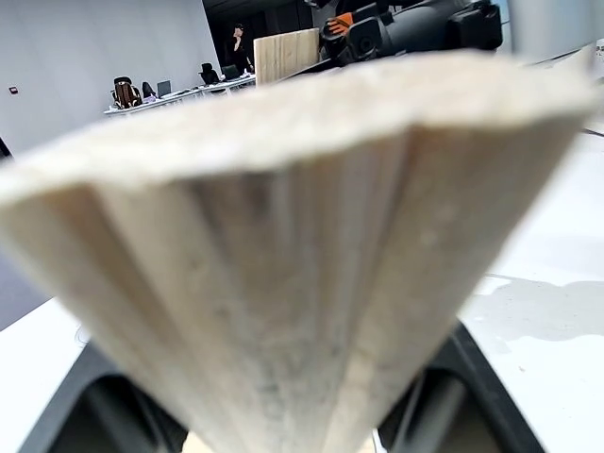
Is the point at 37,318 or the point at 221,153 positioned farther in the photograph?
the point at 37,318

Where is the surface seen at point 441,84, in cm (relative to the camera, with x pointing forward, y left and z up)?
(5.3, -2.6, 2.9)

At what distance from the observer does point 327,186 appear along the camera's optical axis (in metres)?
0.035

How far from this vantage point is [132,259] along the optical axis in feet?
0.132

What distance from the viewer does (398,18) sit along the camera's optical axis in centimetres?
16.2

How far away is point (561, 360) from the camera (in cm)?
21.4

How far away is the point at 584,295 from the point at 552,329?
6.0cm

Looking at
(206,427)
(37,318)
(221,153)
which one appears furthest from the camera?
(37,318)

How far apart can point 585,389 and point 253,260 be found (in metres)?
0.277

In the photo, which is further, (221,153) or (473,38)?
(473,38)

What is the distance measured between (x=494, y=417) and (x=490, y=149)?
39 millimetres

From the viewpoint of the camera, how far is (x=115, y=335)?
1.85 inches

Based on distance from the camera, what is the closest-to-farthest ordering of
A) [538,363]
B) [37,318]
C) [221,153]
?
[221,153] → [538,363] → [37,318]

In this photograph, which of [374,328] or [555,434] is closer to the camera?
[374,328]

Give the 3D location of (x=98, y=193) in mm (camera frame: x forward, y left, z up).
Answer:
(36, 25, 6)

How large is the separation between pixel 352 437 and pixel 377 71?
3.43 inches

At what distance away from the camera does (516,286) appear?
278 mm

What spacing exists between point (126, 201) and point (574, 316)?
0.335 m

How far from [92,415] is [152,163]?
4.4 centimetres

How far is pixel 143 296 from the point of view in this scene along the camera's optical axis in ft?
0.143

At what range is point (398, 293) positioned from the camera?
4.4 centimetres

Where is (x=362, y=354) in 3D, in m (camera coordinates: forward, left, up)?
(0.051, -0.011, -0.020)

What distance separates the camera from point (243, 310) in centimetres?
4.3
